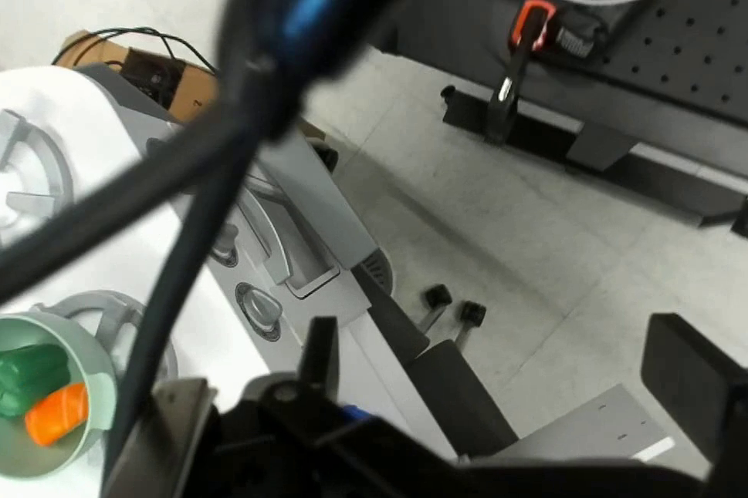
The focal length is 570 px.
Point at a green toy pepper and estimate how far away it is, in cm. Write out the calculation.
Pixel: (14, 376)
Edges: (8, 351), (17, 416)
Size in pixels = sqrt((17 - 8)^2 + (416 - 351)^2) = 66 px
Actual size ≈ 4.6 cm
Distance from the camera = focal length * actual size / size in pixels = 570 * 4.6 / 66 = 39.7 cm
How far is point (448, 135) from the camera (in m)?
1.318
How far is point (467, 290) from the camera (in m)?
1.316
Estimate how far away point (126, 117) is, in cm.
46.8
